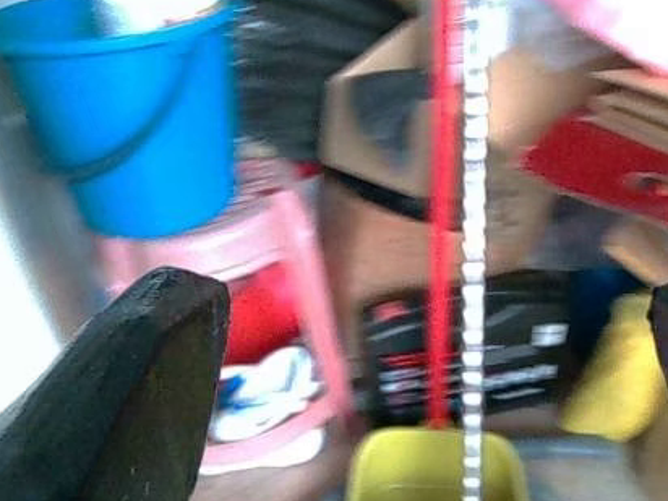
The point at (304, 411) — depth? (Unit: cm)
106.0 centimeters from the camera.
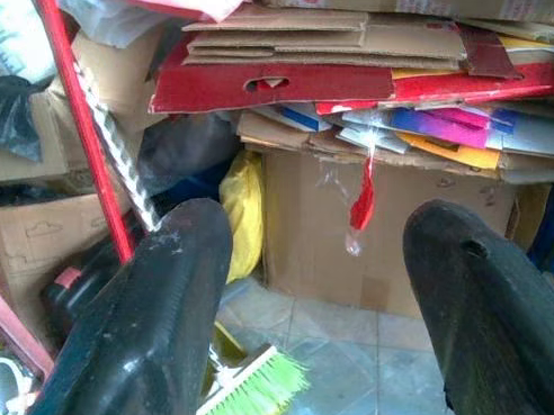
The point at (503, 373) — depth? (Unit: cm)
6.3 centimeters from the camera.
